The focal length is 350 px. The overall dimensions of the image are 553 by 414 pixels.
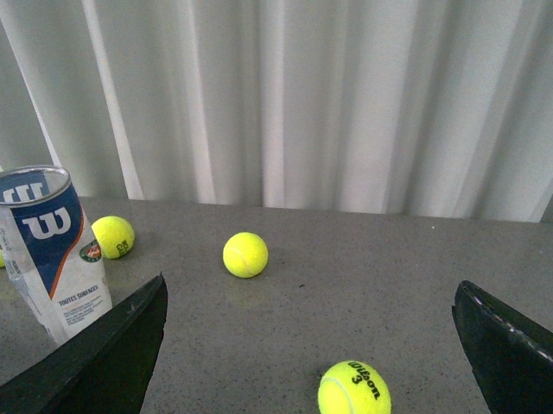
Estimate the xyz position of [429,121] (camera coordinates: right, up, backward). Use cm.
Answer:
(28.2, 16.8, -63.6)

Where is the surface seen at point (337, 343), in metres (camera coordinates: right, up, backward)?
(0.074, -0.163, -0.421)

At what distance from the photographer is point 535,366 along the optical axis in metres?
0.07

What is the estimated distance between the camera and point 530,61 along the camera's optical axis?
0.56m

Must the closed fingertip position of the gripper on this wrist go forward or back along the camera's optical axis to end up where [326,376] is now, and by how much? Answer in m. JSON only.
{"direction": "forward", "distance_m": 0.233}

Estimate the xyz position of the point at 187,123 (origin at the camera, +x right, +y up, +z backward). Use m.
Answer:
(-0.170, 0.168, -0.656)

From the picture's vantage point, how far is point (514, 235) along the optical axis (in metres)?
0.64

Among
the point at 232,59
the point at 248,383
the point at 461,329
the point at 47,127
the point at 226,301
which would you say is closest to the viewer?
the point at 461,329

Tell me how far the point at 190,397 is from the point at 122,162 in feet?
1.63

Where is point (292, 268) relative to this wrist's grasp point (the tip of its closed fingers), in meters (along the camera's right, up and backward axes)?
(0.017, -0.069, -0.446)

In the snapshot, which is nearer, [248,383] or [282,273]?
[248,383]

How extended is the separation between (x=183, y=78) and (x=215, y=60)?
0.231 feet

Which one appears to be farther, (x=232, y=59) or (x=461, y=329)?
(x=232, y=59)

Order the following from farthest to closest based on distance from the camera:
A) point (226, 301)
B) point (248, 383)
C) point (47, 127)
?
point (47, 127)
point (226, 301)
point (248, 383)

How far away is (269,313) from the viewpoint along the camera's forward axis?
0.46 m

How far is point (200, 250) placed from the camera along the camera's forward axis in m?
0.59

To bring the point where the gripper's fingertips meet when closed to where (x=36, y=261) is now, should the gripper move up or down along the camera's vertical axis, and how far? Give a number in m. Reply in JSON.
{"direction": "down", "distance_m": 0.024}

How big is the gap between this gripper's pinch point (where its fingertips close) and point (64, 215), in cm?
29.2

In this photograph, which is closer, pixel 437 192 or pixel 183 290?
pixel 183 290

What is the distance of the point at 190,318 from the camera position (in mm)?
453

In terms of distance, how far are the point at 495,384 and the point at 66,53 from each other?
75.9cm

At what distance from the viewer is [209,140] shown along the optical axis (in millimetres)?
642

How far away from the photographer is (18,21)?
55.9 cm

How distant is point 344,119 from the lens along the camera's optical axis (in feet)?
2.09

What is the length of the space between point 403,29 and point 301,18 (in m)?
0.16

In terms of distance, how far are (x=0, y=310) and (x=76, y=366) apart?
535 millimetres

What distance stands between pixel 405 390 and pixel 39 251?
392 mm
